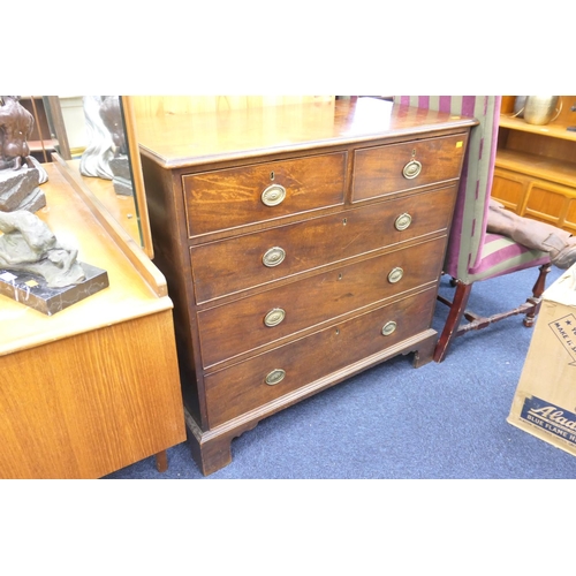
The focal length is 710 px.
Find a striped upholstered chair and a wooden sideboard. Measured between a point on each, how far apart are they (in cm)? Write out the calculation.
Striped upholstered chair: pixel (472, 222), depth ≈ 260.3 cm
Wooden sideboard: pixel (297, 247), depth ≈ 222.5 cm
Gap in the image plane ≈ 65.8 cm
Depth gap = 260.3 - 222.5 = 37.8 cm
Distance = sqrt(gap in the image plane^2 + depth gap^2) = sqrt(65.8^2 + 37.8^2) = 75.9 cm
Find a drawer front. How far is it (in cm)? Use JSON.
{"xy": [315, 243], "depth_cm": 225.9}
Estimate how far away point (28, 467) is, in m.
1.937
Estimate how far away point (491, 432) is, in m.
2.600
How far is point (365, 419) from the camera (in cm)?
264.9
